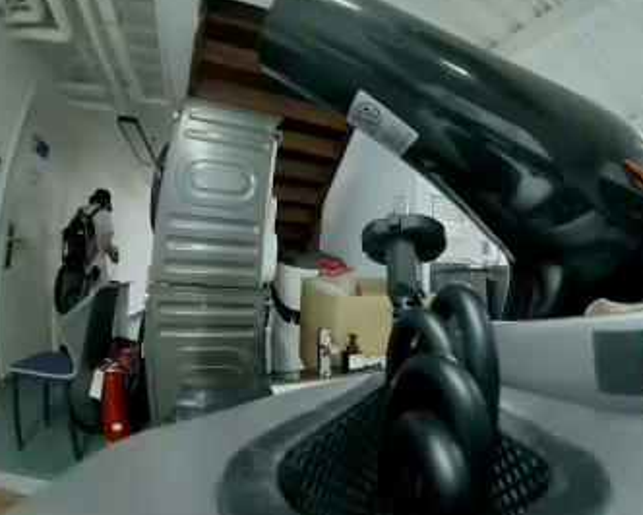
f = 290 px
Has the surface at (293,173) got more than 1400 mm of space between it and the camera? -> Yes.
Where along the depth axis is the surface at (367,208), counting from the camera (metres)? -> Approx. 2.163 m.
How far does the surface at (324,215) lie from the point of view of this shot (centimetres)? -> Approx. 301.6 cm.
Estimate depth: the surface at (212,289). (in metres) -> Approx. 1.287 m.
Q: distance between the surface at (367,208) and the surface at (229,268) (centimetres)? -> Approx. 119.8 cm.
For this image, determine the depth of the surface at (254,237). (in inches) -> Approx. 53.4 in.
